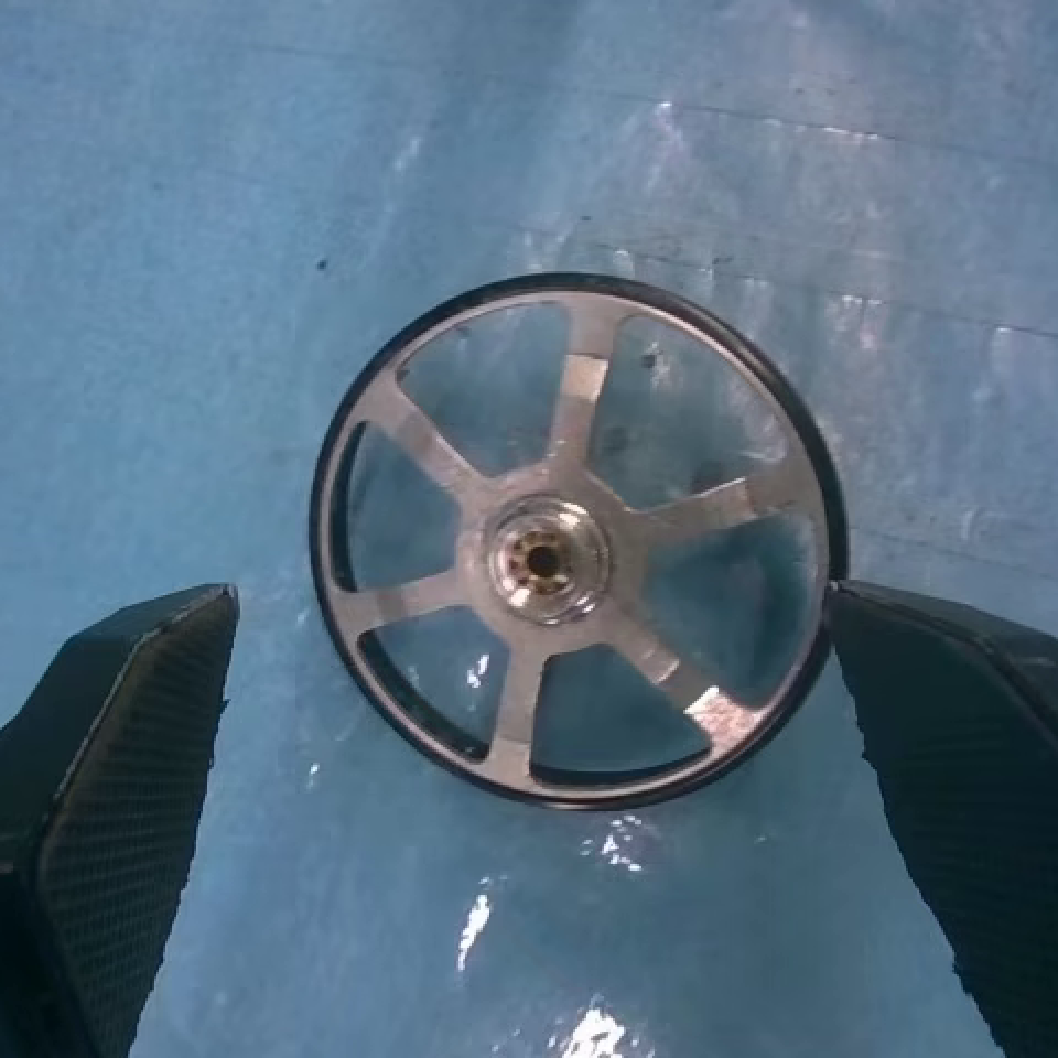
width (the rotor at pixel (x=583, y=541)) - 3.2 inches
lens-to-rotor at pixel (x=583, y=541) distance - 5.1 inches
